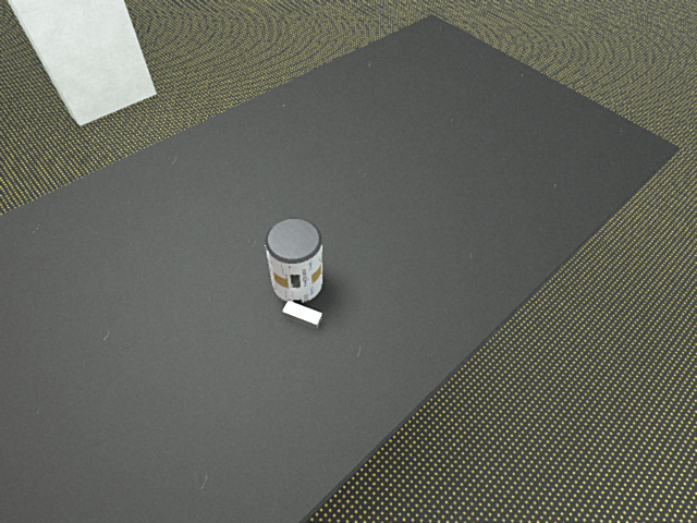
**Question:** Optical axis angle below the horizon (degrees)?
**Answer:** 55 degrees.

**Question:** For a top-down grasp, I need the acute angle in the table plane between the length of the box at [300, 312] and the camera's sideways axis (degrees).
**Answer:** 22 degrees.

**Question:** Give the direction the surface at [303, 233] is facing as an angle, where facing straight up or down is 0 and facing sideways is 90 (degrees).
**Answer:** 0 degrees.

